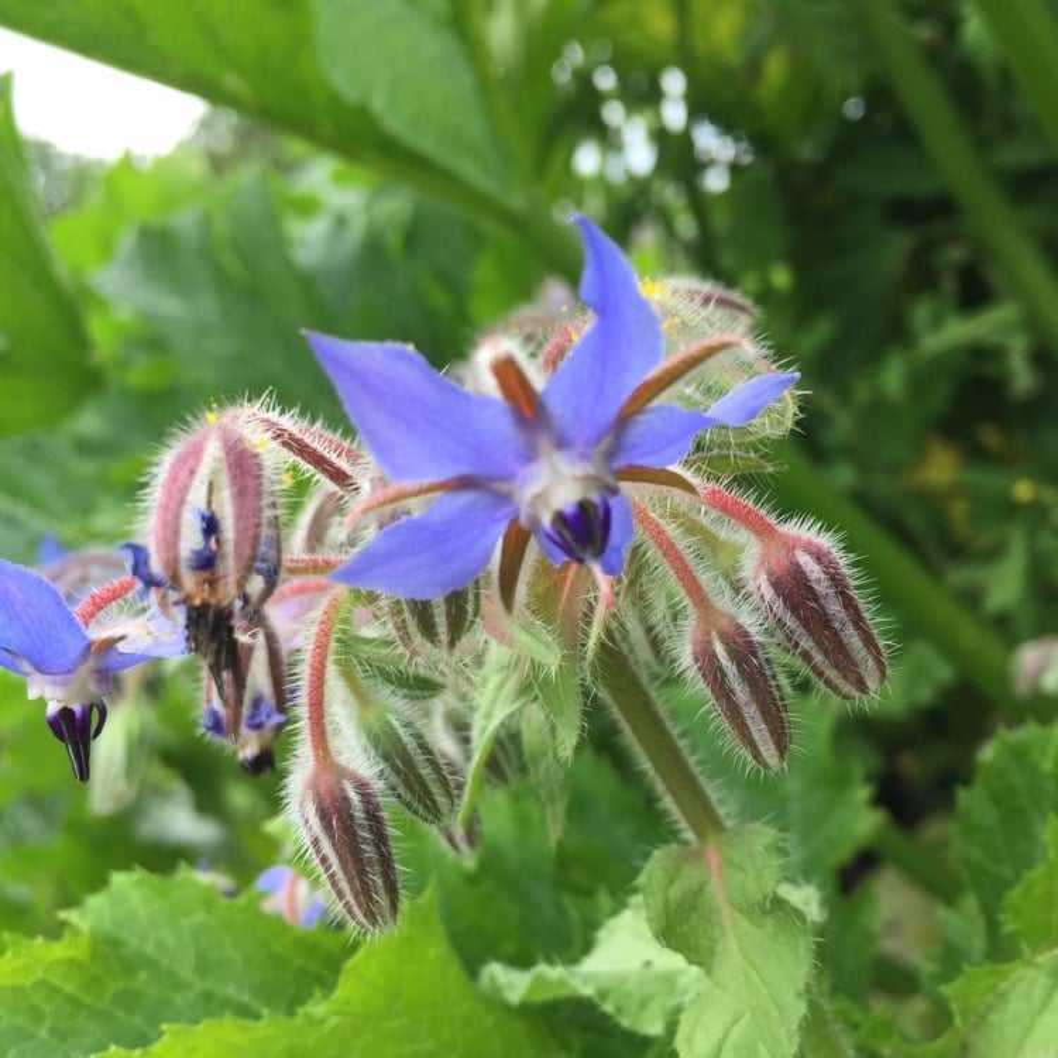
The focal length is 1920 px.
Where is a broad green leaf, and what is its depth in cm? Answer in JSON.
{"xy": [610, 975], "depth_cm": 12.8}
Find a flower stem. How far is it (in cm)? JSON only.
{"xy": [656, 742], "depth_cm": 11.2}
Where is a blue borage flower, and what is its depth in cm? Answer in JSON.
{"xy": [524, 442], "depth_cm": 9.7}
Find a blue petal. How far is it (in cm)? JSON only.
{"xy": [603, 347], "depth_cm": 9.3}
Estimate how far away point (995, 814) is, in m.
0.15
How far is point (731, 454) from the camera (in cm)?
11.1
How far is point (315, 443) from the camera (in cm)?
10.7
